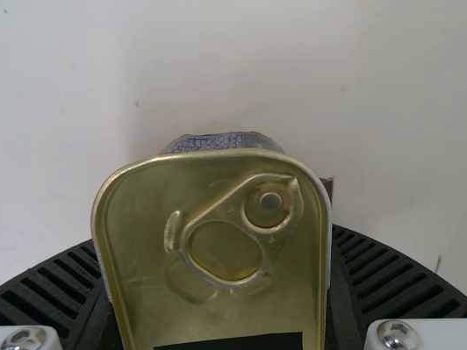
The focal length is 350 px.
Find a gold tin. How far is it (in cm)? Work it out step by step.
Position in the image: (238, 307)
Edge pixels: (105, 284), (326, 284)
Apparent size = 326 − 105 = 221 px
Physical size ≈ 5.3 cm
Distance from the camera = focal length × physical size / apparent size = 350 × 5.3 / 221 = 8.4 cm
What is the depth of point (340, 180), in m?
0.143
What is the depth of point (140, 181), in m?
0.075
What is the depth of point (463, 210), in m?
0.154
